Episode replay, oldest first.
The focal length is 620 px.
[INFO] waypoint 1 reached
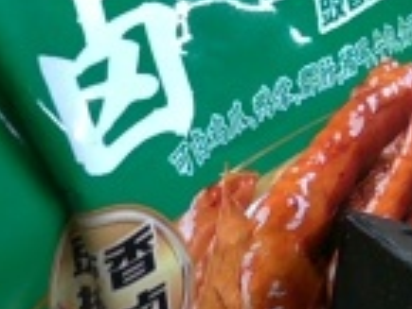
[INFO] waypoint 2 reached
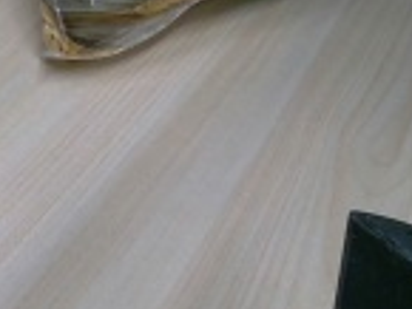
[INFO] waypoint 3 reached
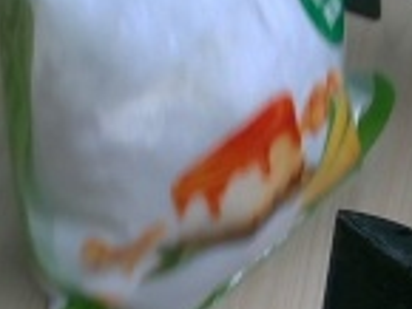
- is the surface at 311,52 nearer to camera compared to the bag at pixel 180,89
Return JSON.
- {"estimate": false}
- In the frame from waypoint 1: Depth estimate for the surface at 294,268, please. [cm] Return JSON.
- {"estimate_cm": 9.1}
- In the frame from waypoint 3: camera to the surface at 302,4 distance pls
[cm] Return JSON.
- {"estimate_cm": 16.6}
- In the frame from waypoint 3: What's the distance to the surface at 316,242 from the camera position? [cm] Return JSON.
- {"estimate_cm": 21.7}
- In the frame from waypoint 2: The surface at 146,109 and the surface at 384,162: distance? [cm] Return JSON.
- {"estimate_cm": 7.9}
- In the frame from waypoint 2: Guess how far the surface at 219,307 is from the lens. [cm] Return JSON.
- {"estimate_cm": 16.1}
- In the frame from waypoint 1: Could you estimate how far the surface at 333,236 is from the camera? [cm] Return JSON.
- {"estimate_cm": 9.5}
